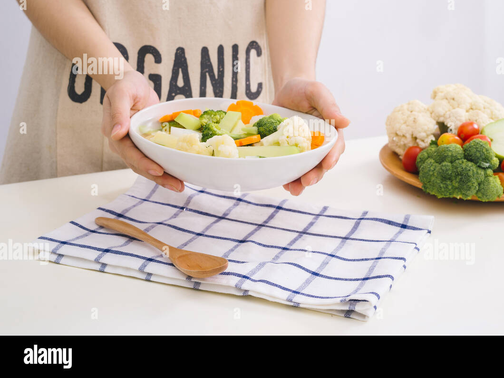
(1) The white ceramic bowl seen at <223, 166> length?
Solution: 20.7cm.
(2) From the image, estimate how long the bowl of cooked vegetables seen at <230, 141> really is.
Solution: 23.4cm.
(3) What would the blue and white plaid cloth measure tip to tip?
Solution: 42.5cm.
